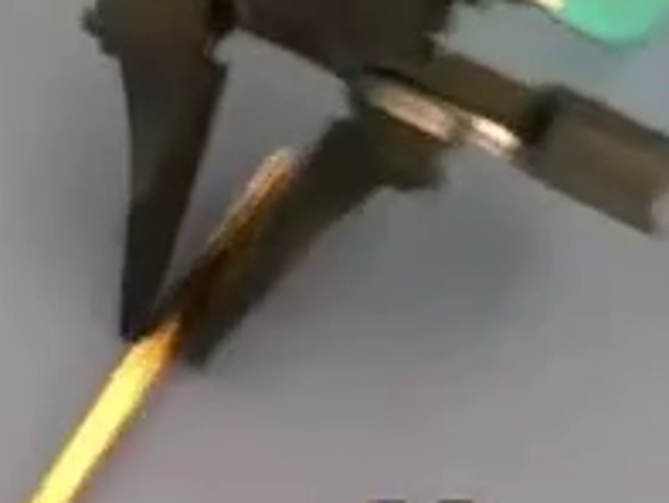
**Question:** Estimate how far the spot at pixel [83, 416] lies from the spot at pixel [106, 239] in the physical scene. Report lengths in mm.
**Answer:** About 50 millimeters

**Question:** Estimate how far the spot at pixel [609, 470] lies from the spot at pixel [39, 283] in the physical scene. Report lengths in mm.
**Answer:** About 156 millimeters

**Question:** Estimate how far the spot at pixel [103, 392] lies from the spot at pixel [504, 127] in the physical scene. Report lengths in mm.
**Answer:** About 115 millimeters

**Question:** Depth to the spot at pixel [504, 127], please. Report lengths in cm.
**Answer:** About 26.0 centimeters

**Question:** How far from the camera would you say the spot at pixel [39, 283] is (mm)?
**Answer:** About 283 millimeters

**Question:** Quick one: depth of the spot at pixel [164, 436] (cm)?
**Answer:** About 27.0 centimeters

